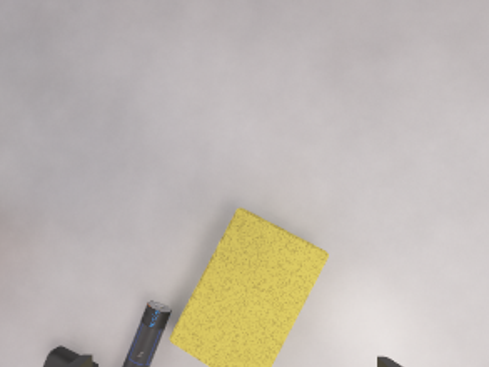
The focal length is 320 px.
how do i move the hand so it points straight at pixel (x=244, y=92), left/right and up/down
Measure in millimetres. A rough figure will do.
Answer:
Right: 11 mm, up: 156 mm
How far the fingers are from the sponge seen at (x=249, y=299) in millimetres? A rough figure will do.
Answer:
Approx. 112 mm
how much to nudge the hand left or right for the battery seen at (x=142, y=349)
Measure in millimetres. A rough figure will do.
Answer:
Left: 69 mm
